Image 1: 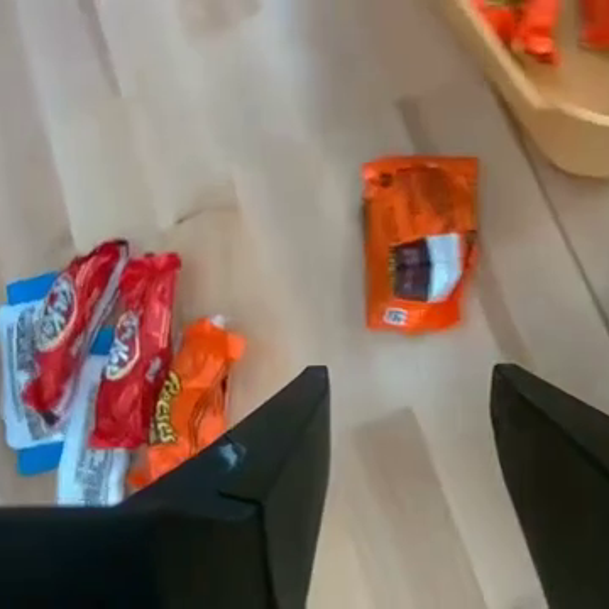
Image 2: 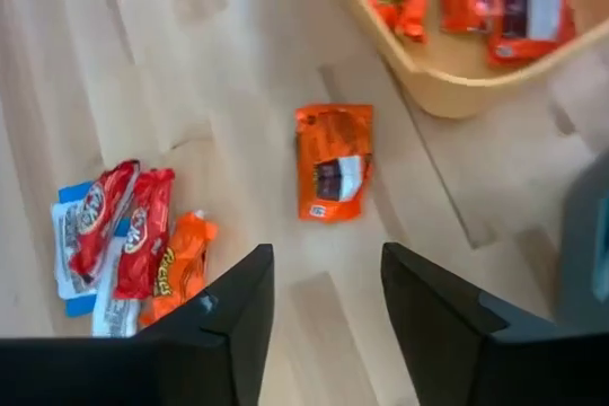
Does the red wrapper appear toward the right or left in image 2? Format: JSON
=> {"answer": "left"}
